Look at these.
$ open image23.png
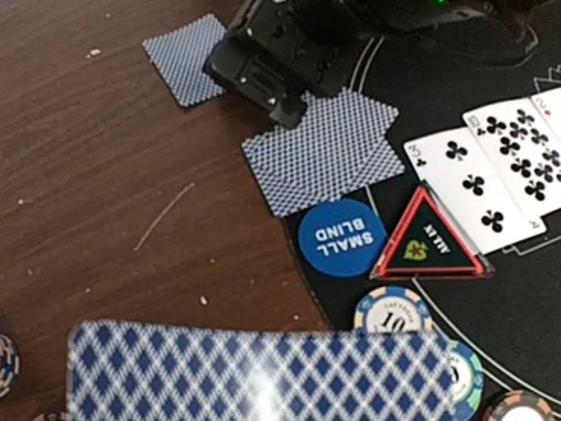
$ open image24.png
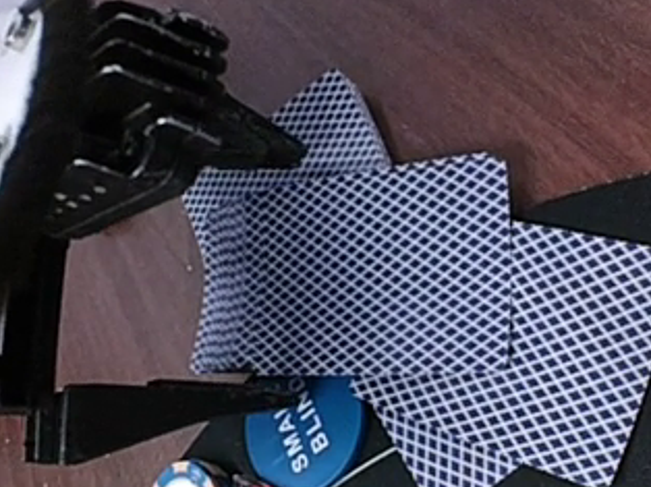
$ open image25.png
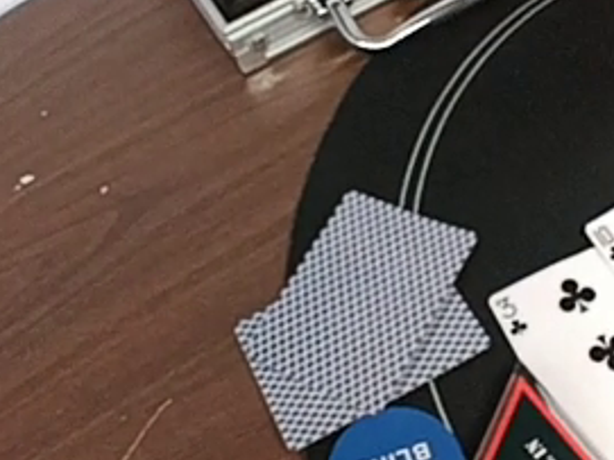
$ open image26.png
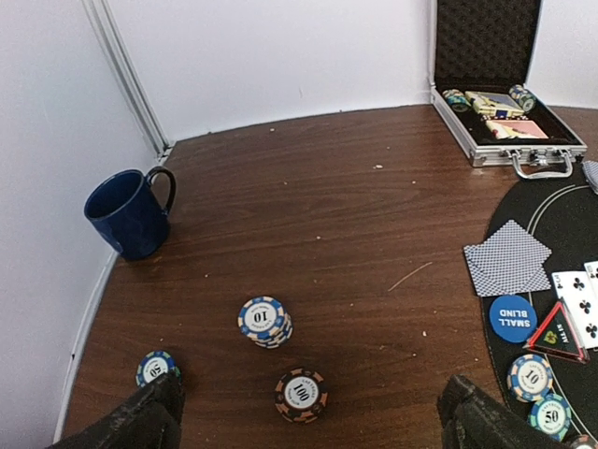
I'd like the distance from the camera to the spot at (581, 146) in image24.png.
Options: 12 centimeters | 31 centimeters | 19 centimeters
19 centimeters
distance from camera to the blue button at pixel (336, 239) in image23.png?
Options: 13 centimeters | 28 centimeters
28 centimeters
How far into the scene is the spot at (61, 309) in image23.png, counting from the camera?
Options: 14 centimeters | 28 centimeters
28 centimeters
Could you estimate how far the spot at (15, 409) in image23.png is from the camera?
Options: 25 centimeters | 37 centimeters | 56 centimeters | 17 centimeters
25 centimeters
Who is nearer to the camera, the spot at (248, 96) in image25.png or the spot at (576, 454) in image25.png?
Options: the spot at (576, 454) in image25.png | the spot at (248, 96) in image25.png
the spot at (576, 454) in image25.png
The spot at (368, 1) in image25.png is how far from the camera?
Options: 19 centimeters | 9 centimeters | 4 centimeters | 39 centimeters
39 centimeters
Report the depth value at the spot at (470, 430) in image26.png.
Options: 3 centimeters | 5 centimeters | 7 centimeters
7 centimeters
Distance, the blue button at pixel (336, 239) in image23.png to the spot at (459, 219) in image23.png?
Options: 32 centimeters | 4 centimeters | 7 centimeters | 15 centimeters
7 centimeters
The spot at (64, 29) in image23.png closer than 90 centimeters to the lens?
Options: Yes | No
Yes
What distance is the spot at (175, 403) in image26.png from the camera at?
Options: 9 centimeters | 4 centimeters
9 centimeters
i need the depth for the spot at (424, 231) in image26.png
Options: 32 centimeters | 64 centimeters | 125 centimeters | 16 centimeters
32 centimeters
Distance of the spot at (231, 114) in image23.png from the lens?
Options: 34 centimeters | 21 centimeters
34 centimeters
